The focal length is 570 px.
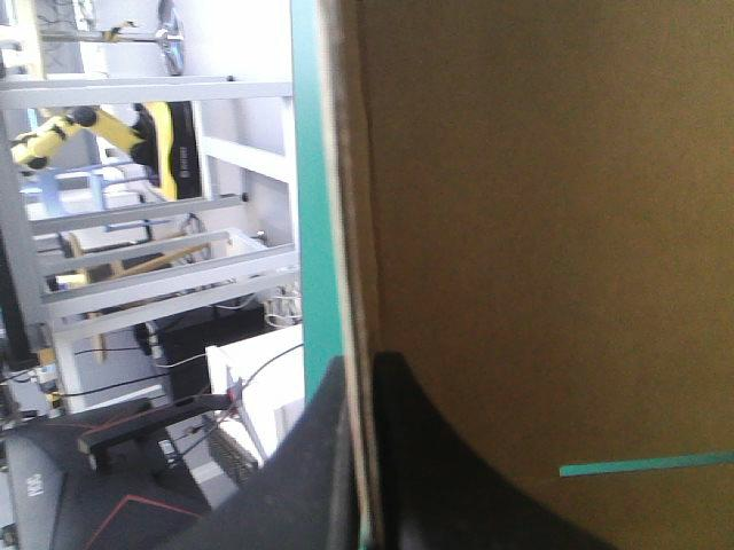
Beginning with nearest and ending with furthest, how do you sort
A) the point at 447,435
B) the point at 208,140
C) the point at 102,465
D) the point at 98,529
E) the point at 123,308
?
the point at 447,435 < the point at 98,529 < the point at 102,465 < the point at 123,308 < the point at 208,140

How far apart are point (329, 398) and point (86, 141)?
5.104 meters

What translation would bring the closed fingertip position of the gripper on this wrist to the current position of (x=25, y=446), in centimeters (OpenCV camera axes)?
(-75.4, 41.6, 116.2)

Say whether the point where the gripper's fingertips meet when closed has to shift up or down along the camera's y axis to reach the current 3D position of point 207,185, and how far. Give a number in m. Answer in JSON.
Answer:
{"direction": "up", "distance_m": 0.389}

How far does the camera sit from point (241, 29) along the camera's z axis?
243.4cm

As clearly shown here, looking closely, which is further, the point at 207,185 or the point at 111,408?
the point at 207,185

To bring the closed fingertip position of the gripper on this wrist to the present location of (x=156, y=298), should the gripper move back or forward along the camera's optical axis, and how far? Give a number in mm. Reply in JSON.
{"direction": "forward", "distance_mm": 1724}

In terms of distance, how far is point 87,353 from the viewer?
2.016 metres

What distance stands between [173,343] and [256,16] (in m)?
1.332

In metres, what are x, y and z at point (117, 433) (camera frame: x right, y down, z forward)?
(-0.538, 0.412, 1.259)

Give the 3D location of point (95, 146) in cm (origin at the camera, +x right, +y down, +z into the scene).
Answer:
(-216.9, -82.2, 465.3)

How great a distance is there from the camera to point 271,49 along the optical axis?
2.253 meters

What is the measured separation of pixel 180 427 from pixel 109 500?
11.01 inches

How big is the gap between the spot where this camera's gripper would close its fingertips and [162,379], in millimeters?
2042

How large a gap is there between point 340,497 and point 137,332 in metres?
2.223

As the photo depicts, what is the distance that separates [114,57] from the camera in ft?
14.108

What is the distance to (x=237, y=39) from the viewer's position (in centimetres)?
248.3

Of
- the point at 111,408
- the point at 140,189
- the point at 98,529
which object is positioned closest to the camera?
the point at 98,529

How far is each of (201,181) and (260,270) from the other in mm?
1598

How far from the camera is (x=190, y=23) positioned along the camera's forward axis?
291.5cm

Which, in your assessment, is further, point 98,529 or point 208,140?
point 208,140

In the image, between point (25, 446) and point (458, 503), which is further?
point (25, 446)

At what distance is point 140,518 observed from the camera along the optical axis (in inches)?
43.06

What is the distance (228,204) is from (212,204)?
12.5 cm

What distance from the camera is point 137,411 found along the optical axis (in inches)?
56.44

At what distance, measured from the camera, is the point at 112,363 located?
202.6 cm

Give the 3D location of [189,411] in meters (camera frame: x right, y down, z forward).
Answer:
(-0.411, 0.394, 1.359)
